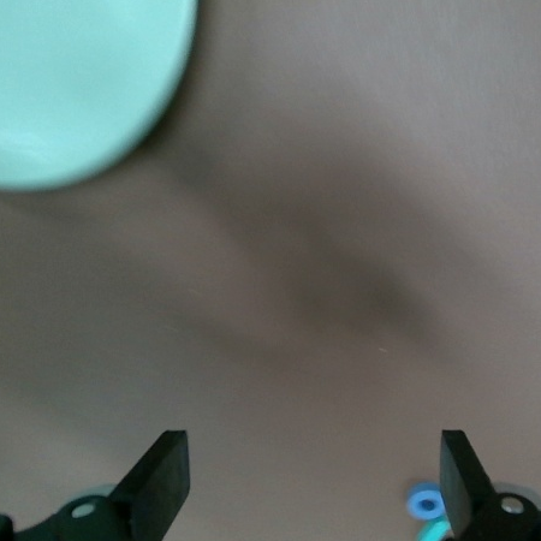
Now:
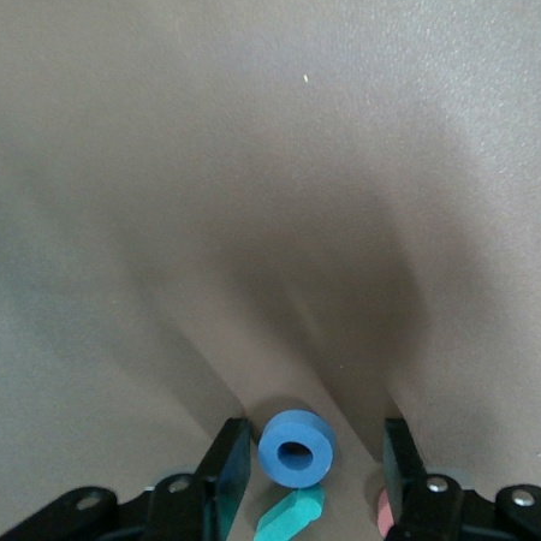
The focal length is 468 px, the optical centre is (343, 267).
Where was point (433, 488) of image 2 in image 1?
on the gripper
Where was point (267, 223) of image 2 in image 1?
[386, 409]
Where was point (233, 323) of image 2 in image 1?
[383, 453]
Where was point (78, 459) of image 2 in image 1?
[324, 531]
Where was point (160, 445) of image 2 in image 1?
[363, 514]
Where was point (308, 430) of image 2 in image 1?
[434, 490]
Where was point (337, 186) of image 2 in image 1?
[414, 386]
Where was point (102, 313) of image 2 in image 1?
[320, 465]
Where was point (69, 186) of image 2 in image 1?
[291, 419]
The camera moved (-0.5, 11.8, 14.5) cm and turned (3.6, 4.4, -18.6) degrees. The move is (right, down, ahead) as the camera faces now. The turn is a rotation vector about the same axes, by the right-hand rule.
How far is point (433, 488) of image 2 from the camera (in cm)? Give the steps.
In image 1: it moves with the camera, so can't triangulate
Estimated depth ≈ 11.3 cm
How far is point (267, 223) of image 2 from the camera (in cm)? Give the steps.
In image 1: (386, 409)
Lens distortion: small
Corrected for the turn = (386, 409) rotated by (-3.6, -4.4, 18.6) degrees = (298, 442)
Disparity in y = 442 − 223 = 219 px
Pixels from centre = 442 − 267 = 175 px
Depth = (focal length × move down − pixels from centre × move ahead) / disparity = (468 × 11.8 − 175 × 14.5) / 219 = (5522.4 − 2537.5) / 219 = 2984.9 / 219 = 13.6 cm
